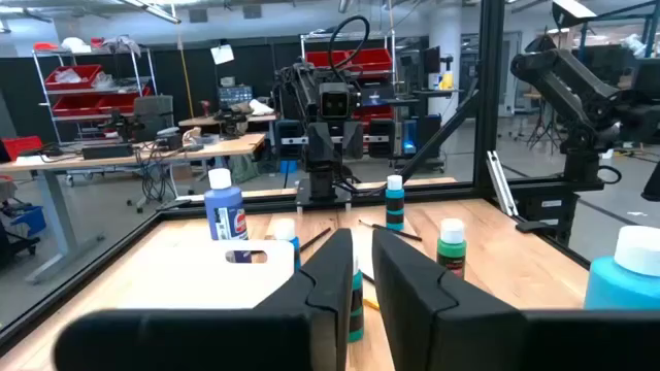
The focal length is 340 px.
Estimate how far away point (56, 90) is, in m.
3.969
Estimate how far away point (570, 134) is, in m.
0.744
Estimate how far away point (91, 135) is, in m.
4.131
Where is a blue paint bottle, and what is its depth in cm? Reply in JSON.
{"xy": [395, 180], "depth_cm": 60.1}
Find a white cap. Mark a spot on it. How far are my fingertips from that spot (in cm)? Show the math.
Where the fingertips would meet: pixel (363, 246), depth ≈ 11.0 cm
White cap: pixel (637, 243), depth ≈ 20.2 cm
Forward = object depth − fingertip depth = 20.2 − 11.0 = 9.2 cm
Right of the fingertips ≈ 17.6 cm
Down from the fingertips ≈ 1.5 cm
Distance = √(forward² + right² + down²) = √(9.2² + 17.6² + 1.5²) = 19.9 cm
